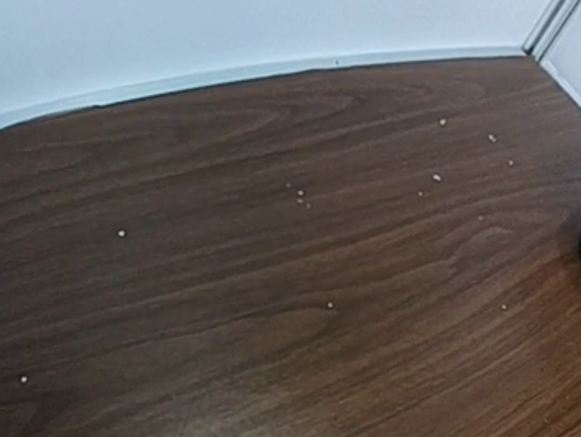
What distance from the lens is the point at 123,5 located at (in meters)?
0.426

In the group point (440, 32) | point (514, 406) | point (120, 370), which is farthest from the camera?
point (440, 32)

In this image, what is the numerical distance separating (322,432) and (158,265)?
15.5 centimetres

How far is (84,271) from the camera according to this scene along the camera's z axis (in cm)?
35.0

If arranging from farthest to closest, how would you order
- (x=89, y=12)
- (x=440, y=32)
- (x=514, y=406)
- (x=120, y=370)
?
(x=440, y=32) > (x=89, y=12) > (x=514, y=406) > (x=120, y=370)

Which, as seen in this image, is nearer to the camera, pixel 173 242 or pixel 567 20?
pixel 173 242

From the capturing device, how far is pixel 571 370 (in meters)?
0.395

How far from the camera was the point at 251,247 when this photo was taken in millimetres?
394

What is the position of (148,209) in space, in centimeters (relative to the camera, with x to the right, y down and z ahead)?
(-10.3, -0.8, 39.3)

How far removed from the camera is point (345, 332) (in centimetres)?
36.9

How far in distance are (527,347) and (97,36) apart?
0.435 meters

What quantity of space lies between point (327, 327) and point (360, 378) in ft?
0.136

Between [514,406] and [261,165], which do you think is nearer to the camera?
[514,406]

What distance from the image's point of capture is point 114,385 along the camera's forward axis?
30.8 centimetres

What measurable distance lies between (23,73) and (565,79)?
70.5cm

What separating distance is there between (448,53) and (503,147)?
0.178 meters

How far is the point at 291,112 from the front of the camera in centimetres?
49.7

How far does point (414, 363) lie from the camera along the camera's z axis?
366 mm

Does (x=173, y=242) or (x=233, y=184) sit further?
(x=233, y=184)

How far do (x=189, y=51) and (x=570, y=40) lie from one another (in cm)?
55.3

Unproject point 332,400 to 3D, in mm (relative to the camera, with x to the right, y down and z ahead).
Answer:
(26, 114, 335)

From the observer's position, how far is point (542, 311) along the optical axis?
16.72 inches

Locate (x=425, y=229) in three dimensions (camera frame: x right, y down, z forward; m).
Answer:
(0.112, 0.008, 0.447)
